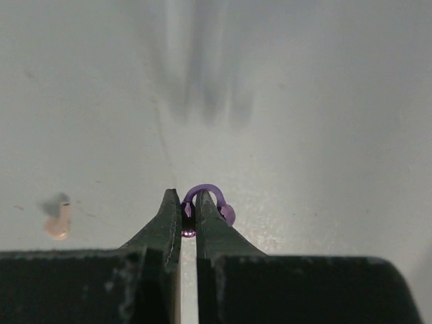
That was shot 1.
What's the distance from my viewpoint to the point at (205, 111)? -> roughly 16.3 centimetres
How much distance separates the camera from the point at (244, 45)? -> roughly 14.4 centimetres
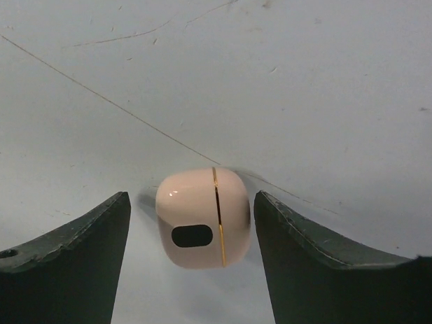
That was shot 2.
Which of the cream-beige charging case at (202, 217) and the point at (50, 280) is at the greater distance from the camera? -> the cream-beige charging case at (202, 217)
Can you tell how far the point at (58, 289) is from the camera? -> roughly 6.7 centimetres
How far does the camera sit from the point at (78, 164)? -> roughly 14.5 centimetres
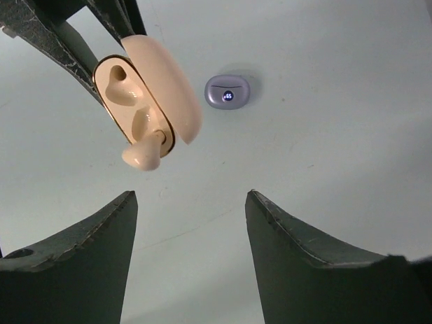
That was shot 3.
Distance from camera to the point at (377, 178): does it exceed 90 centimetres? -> nope
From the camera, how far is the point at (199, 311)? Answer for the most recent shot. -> roughly 43.2 centimetres
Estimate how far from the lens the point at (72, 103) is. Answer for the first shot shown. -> roughly 16.3 centimetres
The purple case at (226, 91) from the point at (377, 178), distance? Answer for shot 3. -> roughly 25.9 centimetres
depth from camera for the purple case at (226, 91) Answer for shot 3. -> roughly 41.6 centimetres
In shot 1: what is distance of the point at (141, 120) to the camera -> roughly 16.7 centimetres
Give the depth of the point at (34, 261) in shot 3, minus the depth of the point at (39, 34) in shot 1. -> -8.3 centimetres
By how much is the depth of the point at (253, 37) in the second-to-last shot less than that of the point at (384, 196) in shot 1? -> 6.0 centimetres
